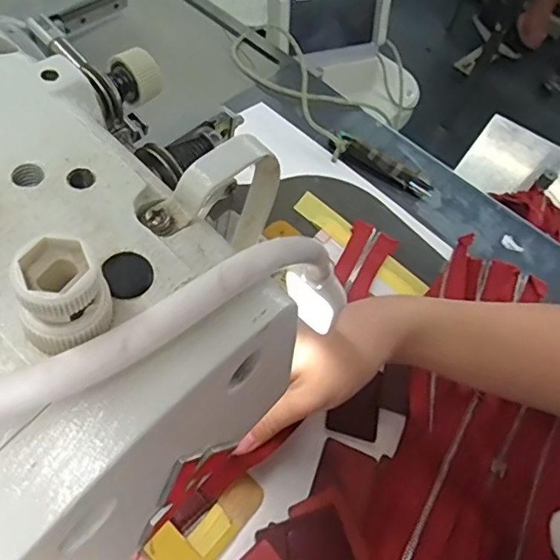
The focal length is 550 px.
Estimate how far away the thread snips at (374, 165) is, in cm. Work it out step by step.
Edges: (330, 139), (431, 193)
Physical size ~ 10.8 cm
Size in the image = sqrt((431 - 330)**2 + (193 - 139)**2) = 115 px
Depth = focal length * physical size / size in the image = 550 * 10.8 / 115 = 51.7 cm
